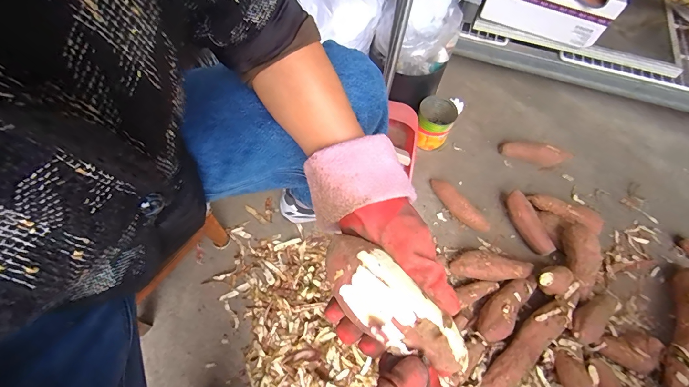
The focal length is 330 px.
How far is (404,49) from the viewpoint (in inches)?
29.97

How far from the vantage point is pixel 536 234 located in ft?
2.543

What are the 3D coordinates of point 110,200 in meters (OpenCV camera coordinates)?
(-0.108, 0.003, 0.153)

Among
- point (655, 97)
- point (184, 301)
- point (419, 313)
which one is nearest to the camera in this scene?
point (419, 313)

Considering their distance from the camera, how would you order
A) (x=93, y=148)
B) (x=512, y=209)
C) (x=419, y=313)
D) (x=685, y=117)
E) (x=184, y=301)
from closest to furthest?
(x=93, y=148), (x=419, y=313), (x=184, y=301), (x=512, y=209), (x=685, y=117)

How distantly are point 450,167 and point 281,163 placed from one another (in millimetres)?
628

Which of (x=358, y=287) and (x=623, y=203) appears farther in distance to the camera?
(x=623, y=203)

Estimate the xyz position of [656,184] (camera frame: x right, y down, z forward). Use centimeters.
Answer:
(87.1, -2.6, 92.1)

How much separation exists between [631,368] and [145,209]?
0.920 metres

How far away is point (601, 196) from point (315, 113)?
932 millimetres

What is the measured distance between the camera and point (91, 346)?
0.332 metres

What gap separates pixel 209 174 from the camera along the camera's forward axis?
1.448 feet

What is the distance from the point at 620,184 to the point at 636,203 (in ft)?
0.206

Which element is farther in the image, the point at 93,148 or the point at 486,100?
the point at 486,100

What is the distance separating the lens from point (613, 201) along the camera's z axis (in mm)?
891

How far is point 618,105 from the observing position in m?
1.034

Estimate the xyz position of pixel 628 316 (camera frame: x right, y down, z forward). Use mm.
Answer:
(650, 283, 756)

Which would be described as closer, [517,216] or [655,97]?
[517,216]

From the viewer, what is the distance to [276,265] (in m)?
0.771

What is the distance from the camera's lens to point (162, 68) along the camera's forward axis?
177 mm

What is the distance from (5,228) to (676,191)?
132.8 centimetres

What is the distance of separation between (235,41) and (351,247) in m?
0.202

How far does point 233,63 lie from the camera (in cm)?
33.2
